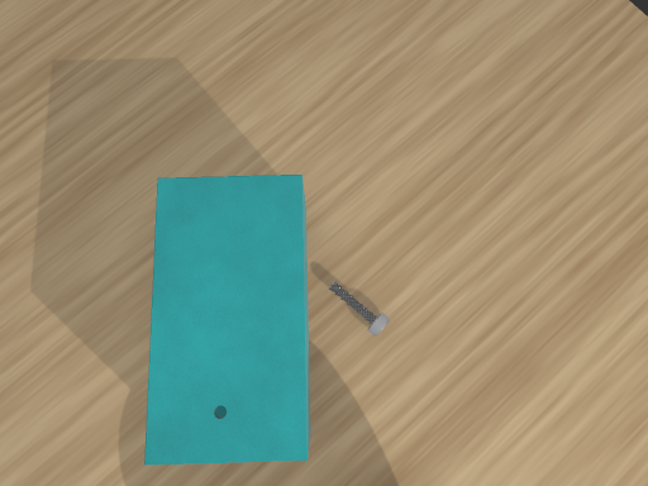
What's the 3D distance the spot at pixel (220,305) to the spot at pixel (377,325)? 106 mm
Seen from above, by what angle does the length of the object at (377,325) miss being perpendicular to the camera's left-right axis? 50°
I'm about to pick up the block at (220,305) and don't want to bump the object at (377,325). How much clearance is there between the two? 14 mm
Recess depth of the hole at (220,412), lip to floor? 6 mm
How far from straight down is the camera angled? 12°
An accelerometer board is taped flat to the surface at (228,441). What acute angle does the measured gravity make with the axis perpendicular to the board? 0°
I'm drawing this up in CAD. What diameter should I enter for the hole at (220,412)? 7 mm
